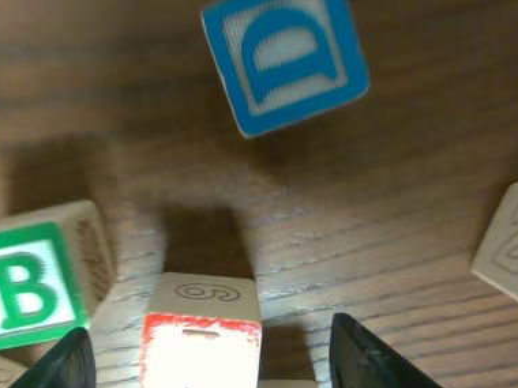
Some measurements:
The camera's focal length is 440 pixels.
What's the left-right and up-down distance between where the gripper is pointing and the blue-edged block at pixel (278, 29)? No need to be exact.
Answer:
right 17 mm; up 65 mm
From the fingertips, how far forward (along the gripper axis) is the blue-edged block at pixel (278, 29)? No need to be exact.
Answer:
~32 mm
